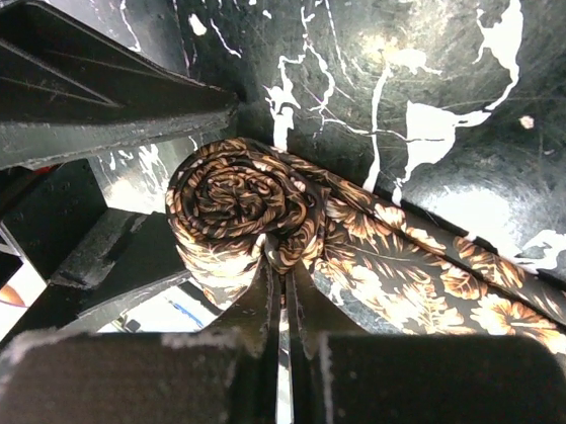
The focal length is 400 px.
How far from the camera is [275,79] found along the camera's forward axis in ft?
0.40

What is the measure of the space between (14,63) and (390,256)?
129 millimetres

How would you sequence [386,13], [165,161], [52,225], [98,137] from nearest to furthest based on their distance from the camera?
[386,13] → [98,137] → [52,225] → [165,161]

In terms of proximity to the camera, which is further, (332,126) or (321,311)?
(332,126)

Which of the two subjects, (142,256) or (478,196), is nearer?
(478,196)

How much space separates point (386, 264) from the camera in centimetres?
13.6

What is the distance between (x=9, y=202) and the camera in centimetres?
15.0

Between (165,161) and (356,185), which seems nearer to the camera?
(356,185)

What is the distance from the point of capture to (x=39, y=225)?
0.16 meters

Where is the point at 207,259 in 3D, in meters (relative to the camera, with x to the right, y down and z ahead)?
(-0.025, 0.016, 0.130)

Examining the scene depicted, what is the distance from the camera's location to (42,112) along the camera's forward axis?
0.351 ft

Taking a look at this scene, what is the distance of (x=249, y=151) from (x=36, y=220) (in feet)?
0.30

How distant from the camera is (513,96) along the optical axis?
8.1 cm

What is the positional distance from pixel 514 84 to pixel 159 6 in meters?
0.11

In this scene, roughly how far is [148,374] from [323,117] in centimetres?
9.9

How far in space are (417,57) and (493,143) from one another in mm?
27

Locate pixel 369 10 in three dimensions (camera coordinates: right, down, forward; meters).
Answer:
(0.019, -0.045, 0.088)

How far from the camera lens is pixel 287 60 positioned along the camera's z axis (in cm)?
11.3

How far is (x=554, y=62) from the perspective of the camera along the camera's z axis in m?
0.07

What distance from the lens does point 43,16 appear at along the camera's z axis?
0.12m

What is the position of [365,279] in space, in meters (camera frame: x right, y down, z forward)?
(0.031, 0.025, 0.147)

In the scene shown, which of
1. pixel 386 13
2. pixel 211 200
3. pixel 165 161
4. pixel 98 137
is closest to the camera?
pixel 386 13

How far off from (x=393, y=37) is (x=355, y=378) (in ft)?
0.26
